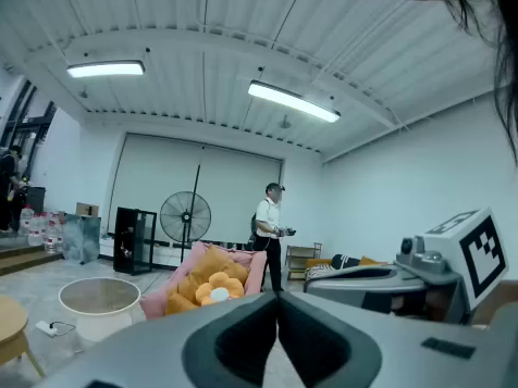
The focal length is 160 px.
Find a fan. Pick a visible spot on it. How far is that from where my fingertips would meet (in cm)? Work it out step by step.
Where the fingertips would meet: pixel (285, 286), depth ≈ 11.0 cm
Fan: pixel (185, 214), depth ≈ 233.8 cm
Forward = object depth - fingertip depth = 233.8 - 11.0 = 222.8 cm
Right of the fingertips ≈ -137.7 cm
Down from the fingertips ≈ -0.8 cm
Straight-line distance = √(forward² + right² + down²) = √(222.8² + (-137.7)² + (-0.8)²) = 261.9 cm
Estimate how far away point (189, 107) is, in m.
2.383
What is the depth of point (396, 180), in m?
2.021
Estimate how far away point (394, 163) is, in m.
2.069
